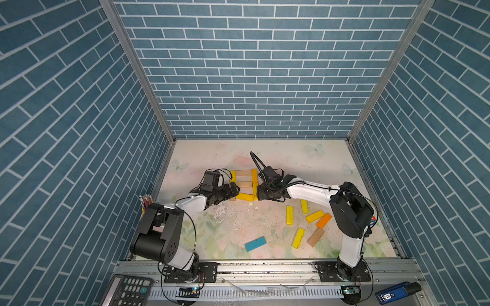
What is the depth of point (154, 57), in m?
0.873
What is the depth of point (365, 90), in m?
1.013
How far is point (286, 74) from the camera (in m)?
0.939
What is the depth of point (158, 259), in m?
0.438
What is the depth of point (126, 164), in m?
0.827
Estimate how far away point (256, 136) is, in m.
1.271
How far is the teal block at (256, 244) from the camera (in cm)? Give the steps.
Opposite edges: (246, 248), (265, 239)
Physical size ~ 9.2 cm
Apparent size = sqrt((265 - 246)**2 + (248 - 239)**2) = 21 px
Focal length ~ 190 px
Distance from the camera = focal length * physical size / apparent size = 190 * 9.2 / 21 = 83.2 cm
